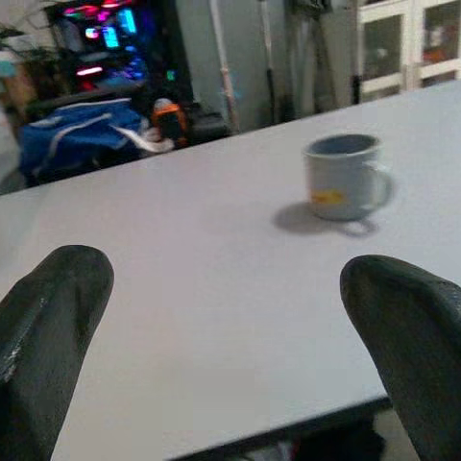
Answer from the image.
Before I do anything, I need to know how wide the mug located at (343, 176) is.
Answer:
86 mm.
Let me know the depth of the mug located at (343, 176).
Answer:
386 mm.
